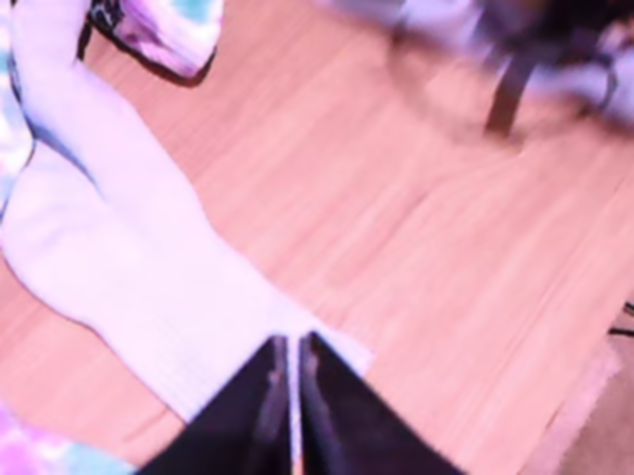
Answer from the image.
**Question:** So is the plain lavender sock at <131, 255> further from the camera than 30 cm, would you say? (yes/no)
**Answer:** Yes.

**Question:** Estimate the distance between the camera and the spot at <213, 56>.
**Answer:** 43.8 cm.

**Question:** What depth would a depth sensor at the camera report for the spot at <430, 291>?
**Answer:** 38.4 cm.

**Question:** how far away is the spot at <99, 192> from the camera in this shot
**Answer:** 37.1 cm.

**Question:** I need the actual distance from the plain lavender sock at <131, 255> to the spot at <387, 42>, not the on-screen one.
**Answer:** 17.8 cm.

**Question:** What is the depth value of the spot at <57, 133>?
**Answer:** 36.6 cm.

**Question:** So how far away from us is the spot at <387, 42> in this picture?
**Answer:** 45.9 cm.

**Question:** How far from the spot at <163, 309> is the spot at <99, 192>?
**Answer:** 5.6 cm.

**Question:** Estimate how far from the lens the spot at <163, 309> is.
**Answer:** 36.0 cm.

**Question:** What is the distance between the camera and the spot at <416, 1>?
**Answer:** 47.8 cm.

